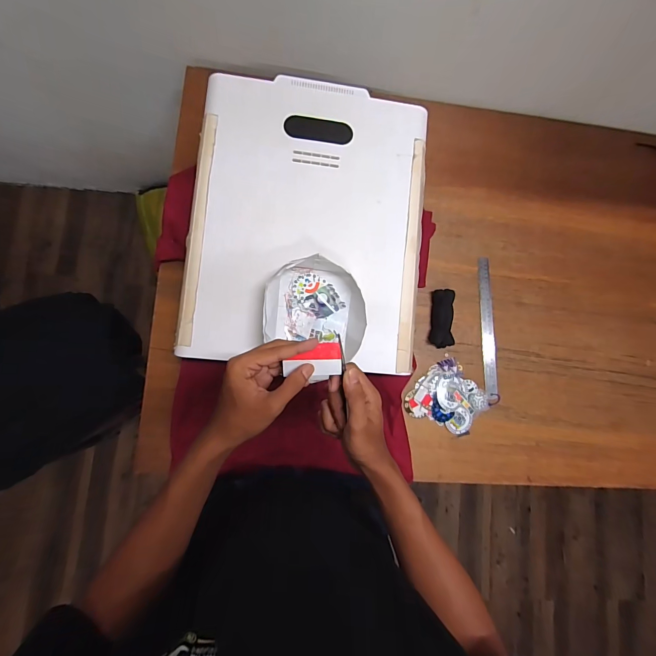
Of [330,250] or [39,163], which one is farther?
[39,163]

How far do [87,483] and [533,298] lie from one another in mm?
1710

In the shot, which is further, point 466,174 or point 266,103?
point 466,174

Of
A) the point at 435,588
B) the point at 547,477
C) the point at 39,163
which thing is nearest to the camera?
the point at 435,588

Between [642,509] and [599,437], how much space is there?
1384 millimetres

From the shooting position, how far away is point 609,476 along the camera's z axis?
31.87 inches

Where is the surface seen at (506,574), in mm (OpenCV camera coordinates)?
(808, 1112, 1551)

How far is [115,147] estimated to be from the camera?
4.945ft

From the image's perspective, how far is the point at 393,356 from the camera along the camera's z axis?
0.598 m

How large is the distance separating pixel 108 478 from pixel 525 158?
1.785m

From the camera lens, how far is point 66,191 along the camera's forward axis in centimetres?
151.0

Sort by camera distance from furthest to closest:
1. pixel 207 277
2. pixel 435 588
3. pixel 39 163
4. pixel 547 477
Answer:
pixel 39 163
pixel 547 477
pixel 207 277
pixel 435 588

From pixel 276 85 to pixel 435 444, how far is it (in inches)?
30.90

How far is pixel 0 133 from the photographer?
1415mm

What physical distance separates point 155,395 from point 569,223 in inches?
40.51

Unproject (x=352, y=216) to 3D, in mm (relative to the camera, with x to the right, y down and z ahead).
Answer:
(44, -199, 611)

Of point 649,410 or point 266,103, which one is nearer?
point 266,103

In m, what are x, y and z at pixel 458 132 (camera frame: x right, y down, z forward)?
(0.317, -0.474, 0.833)

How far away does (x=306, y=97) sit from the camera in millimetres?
624

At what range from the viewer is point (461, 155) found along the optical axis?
82.3 centimetres

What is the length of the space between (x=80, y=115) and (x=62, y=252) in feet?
1.847

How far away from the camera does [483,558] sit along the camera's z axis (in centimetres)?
153.2

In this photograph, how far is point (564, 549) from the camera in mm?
1598
